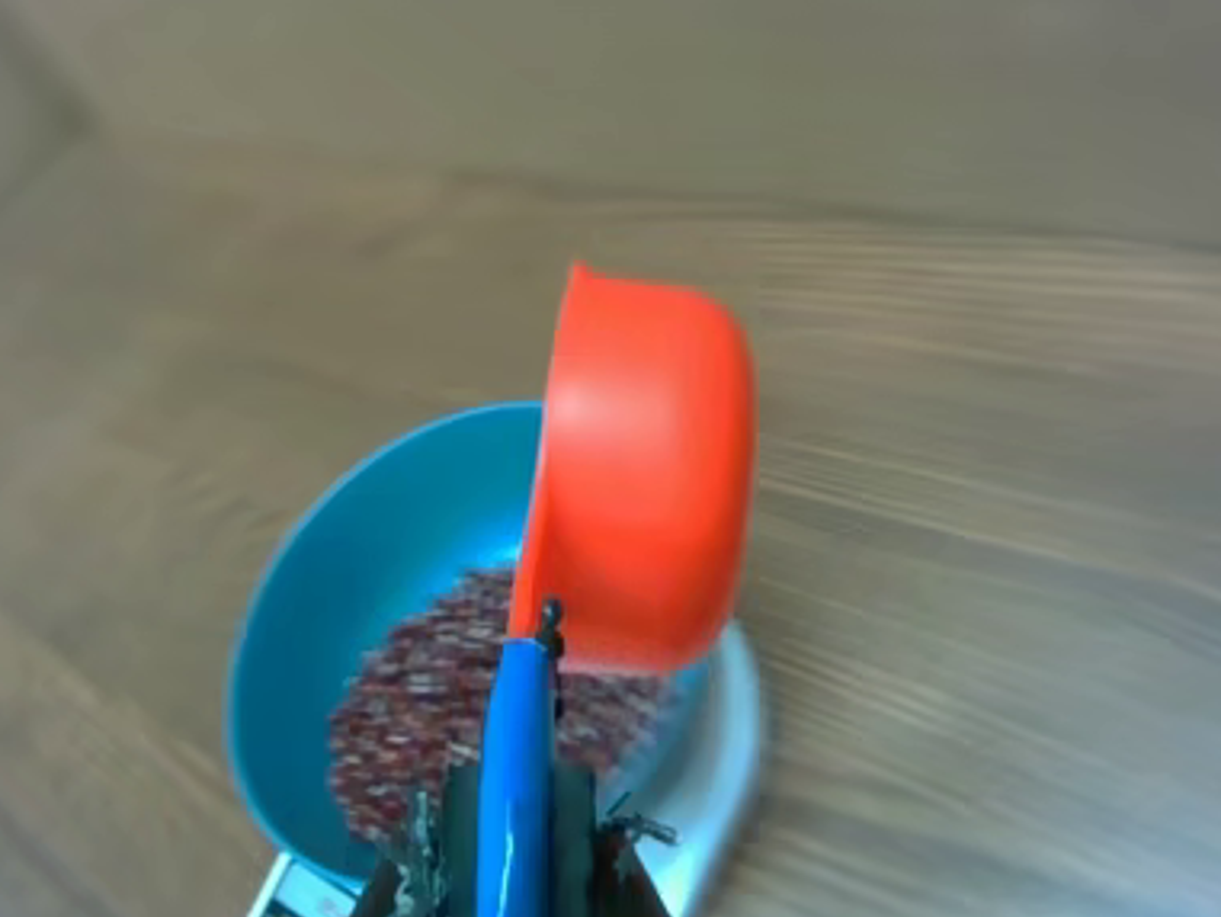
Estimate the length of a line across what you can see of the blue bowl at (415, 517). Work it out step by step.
True size ≈ 15.3 cm
Opposite edges: (267, 831), (458, 414)
Size in the image = √((458 - 267)² + (831 - 414)²) = 459 px
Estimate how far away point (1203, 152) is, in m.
0.382
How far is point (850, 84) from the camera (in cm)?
44.4
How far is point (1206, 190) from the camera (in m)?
0.393
